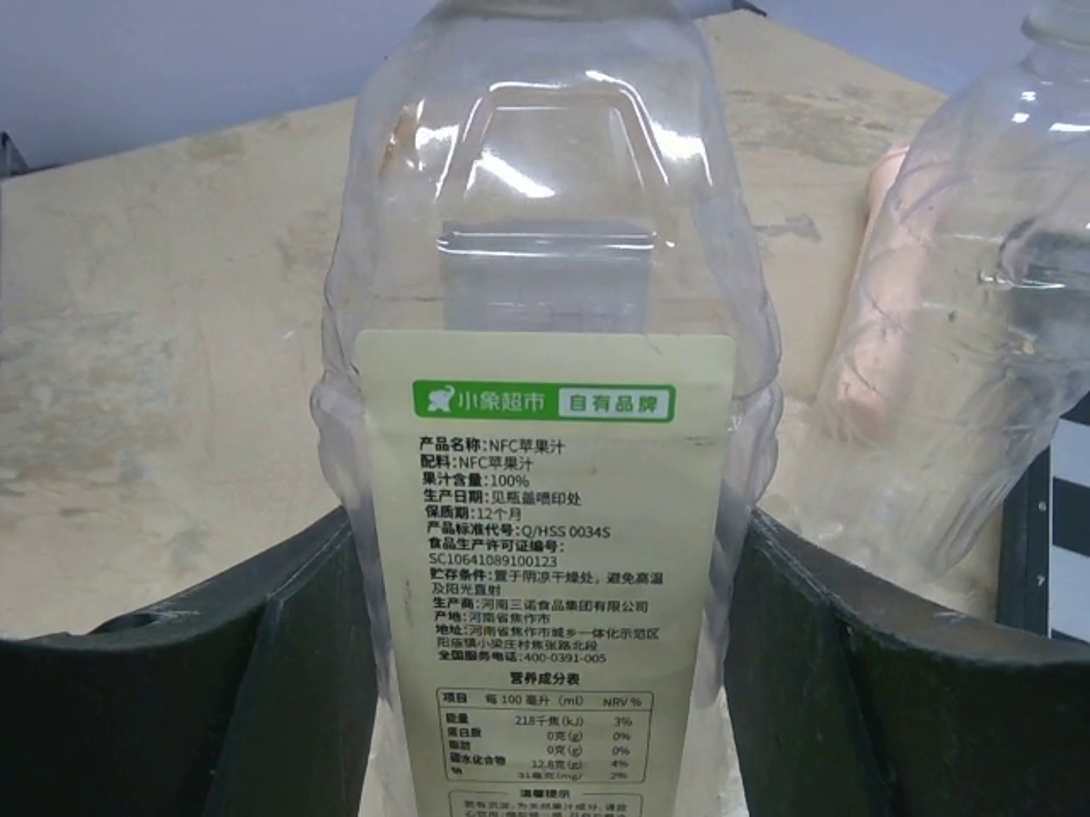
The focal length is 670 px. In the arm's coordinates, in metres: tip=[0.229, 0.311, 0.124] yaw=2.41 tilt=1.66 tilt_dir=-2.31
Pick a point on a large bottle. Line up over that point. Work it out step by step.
Large bottle: at (959, 365)
Going straight down, the gripper lands at: (566, 702)
Offset right in the picture ≈ 0.105 m
Offset up in the picture ≈ 0.038 m
Picture right, in the arm's axes = (cos(yaw), sin(yaw)) = (cos(2.41), sin(2.41)) = (-0.744, 0.668)
Picture up, in the arm's axes = (-sin(yaw), cos(yaw)) = (-0.668, -0.744)
Move = offset right × picture right + offset up × picture up = 0.105 × (-0.744, 0.668) + 0.038 × (-0.668, -0.744) = (-0.104, 0.042) m
New position = tip + move = (0.229, 0.311) + (-0.104, 0.042) = (0.125, 0.353) m
Length of the move = √((-0.104)² + 0.042²) = 0.112 m
Already lined up (within 0.02 m)? 0.112 ≥ 0.02, so no
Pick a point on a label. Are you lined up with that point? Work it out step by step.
Label: at (547, 467)
Going straight down, the gripper lands at: (566, 702)
Offset right in the picture ≈ 0.002 m
Offset up in the picture ≈ -0.033 m, after correcting for the viewing angle (in raw pixels, the point is above the landing spot)
Picture right, in the arm's axes = (cos(yaw), sin(yaw)) = (cos(2.41), sin(2.41)) = (-0.744, 0.668)
Picture up, in the arm's axes = (-sin(yaw), cos(yaw)) = (-0.668, -0.744)
Move = offset right × picture right + offset up × picture up = 0.002 × (-0.744, 0.668) + (-0.033) × (-0.668, -0.744) = (0.021, 0.026) m
New position = tip + move = (0.229, 0.311) + (0.021, 0.026) = (0.250, 0.337) m
Length of the move = √(0.021² + 0.026²) = 0.033 m
Lined up (within 0.02 m)? 0.033 ≥ 0.02, so no
